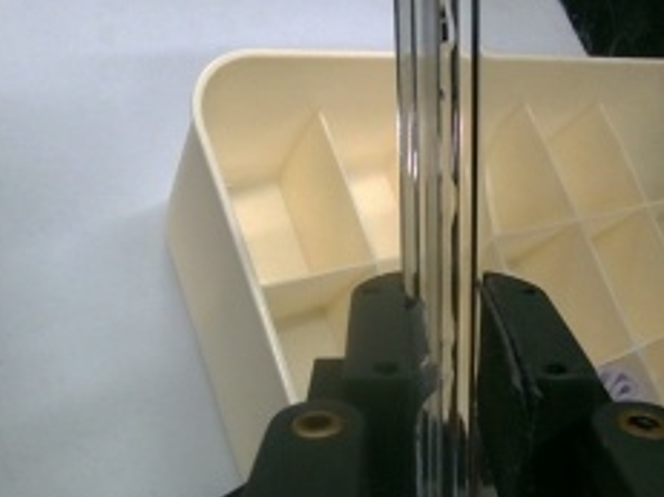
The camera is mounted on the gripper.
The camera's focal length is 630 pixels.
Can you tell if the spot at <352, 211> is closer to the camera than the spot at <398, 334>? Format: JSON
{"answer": false}
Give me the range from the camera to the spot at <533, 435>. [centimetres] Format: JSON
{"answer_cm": 7.3}
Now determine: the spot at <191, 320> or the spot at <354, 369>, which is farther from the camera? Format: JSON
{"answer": "spot at <191, 320>"}
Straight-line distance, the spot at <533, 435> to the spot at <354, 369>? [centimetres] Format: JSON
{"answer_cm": 2.4}
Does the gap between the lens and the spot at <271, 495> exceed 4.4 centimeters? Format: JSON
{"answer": true}
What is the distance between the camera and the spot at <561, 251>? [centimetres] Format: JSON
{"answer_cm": 28.3}
